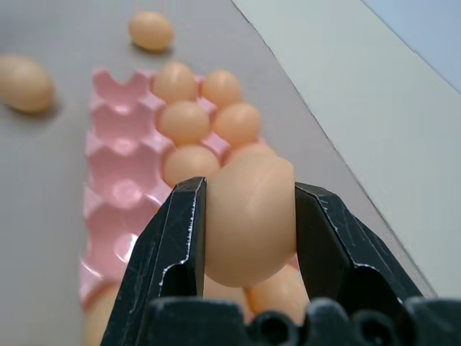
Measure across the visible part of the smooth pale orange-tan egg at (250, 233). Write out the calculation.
Actual span ≈ 4.3 cm
Edge pixels: (250, 156), (250, 285)
Apparent span = 285 − 156 = 129 px
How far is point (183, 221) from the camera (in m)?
0.07
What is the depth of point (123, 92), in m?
0.26
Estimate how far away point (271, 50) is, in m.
0.42
